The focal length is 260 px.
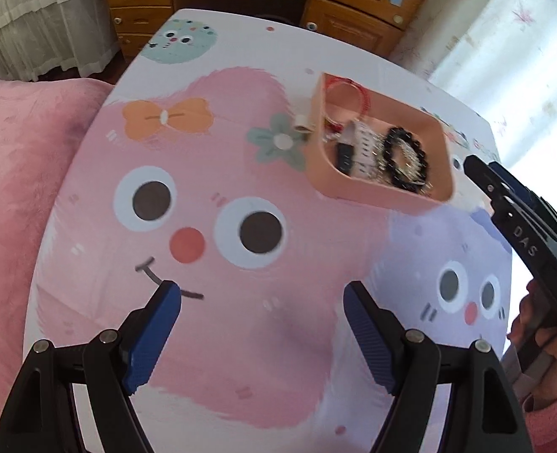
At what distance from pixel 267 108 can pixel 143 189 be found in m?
0.167

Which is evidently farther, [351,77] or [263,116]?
[351,77]

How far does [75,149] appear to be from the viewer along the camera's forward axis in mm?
395

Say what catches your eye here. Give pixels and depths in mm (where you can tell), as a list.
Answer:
- black bead bracelet (406, 156)
- cartoon-printed pink worktop (228, 367): 210 mm

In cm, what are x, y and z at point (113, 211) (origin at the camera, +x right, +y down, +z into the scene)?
(-16.5, -1.3, 22.2)

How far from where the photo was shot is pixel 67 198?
0.697 ft

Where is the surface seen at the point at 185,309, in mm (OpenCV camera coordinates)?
(-83, 76, 215)

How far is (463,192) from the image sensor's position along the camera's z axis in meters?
0.315

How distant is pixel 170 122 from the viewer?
25.5 cm

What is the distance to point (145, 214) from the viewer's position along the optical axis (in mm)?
228

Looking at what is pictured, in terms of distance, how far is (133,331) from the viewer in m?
0.076

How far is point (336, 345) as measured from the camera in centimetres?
23.2

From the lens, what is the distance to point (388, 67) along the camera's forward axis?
352mm

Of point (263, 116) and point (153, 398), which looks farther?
point (263, 116)

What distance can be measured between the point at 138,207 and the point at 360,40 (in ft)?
2.992

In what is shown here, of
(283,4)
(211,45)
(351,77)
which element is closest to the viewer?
(211,45)

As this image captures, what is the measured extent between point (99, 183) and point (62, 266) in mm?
99

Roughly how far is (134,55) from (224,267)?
1276 mm
